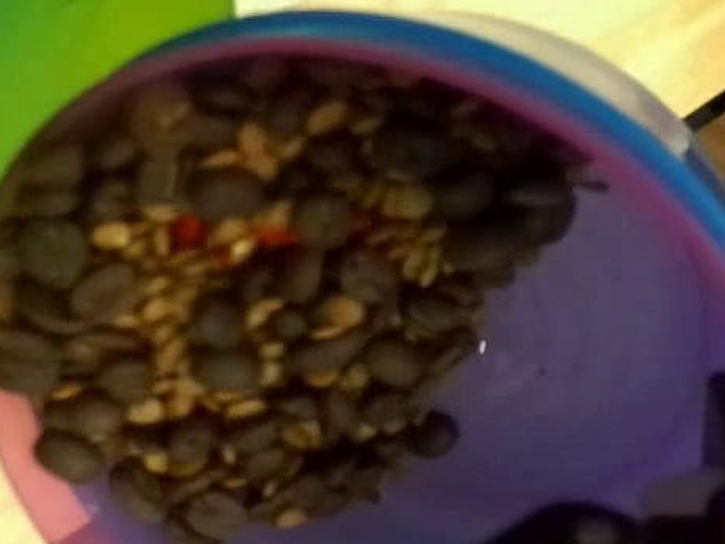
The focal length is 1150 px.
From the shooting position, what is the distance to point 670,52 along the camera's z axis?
42.2cm

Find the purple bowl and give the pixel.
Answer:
(573, 373)

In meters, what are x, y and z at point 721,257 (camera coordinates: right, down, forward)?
(0.044, -0.002, 0.136)

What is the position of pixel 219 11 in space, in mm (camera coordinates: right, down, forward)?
(-20, -39, 181)

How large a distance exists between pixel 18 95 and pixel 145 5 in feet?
0.107

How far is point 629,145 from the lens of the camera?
0.136 metres

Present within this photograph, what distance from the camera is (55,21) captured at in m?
0.199

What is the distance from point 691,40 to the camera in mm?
426

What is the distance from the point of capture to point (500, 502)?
0.641ft

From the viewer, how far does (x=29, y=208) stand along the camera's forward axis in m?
0.162

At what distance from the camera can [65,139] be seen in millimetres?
159

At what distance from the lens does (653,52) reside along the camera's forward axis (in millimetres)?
414
